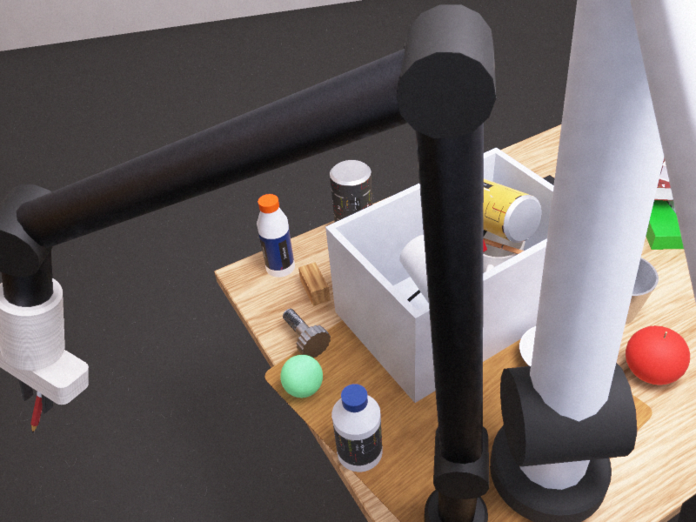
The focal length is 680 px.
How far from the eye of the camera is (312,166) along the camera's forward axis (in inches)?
95.64

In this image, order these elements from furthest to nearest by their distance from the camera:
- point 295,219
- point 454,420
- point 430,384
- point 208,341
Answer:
point 295,219
point 208,341
point 430,384
point 454,420

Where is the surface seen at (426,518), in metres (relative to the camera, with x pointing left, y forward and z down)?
(-0.087, 0.751, 0.286)

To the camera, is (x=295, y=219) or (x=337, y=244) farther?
(x=295, y=219)

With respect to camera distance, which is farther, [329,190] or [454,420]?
[329,190]

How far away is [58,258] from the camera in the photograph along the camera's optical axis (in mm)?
2158

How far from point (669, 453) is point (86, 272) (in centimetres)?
176.6

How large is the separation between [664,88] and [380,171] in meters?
2.05

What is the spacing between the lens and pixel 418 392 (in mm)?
889

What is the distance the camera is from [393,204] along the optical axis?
3.093 feet

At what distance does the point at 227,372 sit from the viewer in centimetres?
178.7

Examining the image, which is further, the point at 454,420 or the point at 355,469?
the point at 355,469

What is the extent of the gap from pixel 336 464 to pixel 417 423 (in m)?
0.12

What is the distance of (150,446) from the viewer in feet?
5.38

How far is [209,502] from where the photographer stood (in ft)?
5.01

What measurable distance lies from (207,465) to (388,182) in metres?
1.15

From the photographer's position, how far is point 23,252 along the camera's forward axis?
1.787ft

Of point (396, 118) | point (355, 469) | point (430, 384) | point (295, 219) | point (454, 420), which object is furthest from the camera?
point (295, 219)

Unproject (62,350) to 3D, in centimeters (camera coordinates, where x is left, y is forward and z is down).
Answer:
(27.6, 65.5, 8.6)

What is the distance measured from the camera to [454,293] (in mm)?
483

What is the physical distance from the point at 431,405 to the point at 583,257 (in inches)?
15.57

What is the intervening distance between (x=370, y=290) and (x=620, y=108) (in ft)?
1.46

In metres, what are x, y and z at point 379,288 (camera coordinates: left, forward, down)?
(-0.039, 0.836, 0.034)
